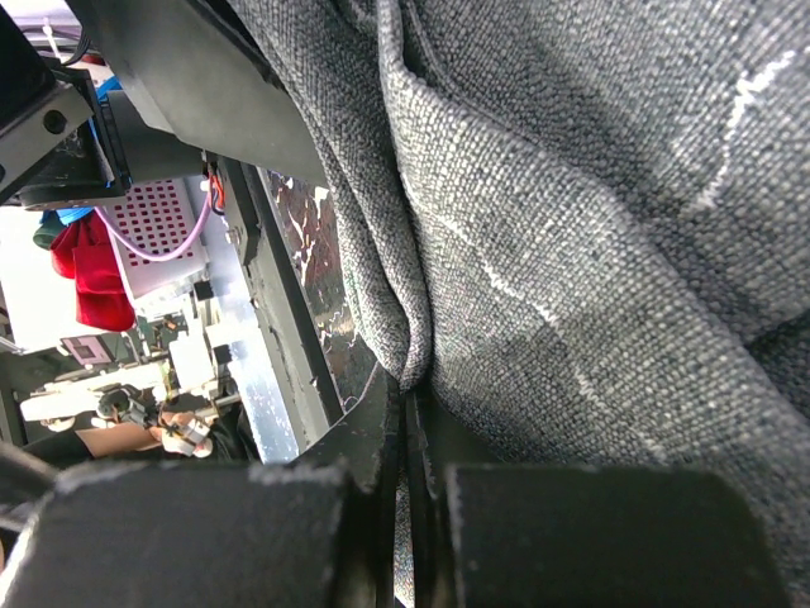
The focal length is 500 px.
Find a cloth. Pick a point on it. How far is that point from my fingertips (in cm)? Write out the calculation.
Where the fingertips would meet: pixel (404, 374), depth ≈ 14.9 cm
Cloth: pixel (82, 253), depth ≈ 59.3 cm
Forward = object depth - fingertip depth = 59.3 - 14.9 = 44.4 cm
Right of the fingertips ≈ -39.4 cm
Down from the fingertips ≈ -8.6 cm
Distance = sqrt(forward^2 + right^2 + down^2) = sqrt(44.4^2 + (-39.4)^2 + (-8.6)^2) = 60.0 cm
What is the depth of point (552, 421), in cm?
8.6
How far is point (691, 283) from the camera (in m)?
0.063
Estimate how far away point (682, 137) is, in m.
0.063
